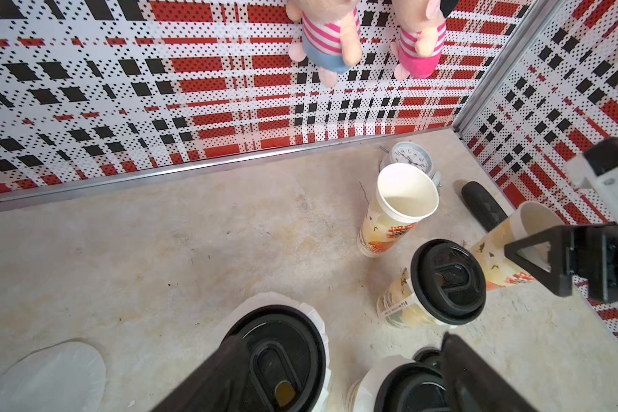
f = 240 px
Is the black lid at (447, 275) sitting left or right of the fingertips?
right
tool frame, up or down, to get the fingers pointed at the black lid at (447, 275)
down
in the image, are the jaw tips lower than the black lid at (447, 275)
yes
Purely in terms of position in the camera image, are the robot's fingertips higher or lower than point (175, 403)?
higher
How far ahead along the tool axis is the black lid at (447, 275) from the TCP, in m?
0.14
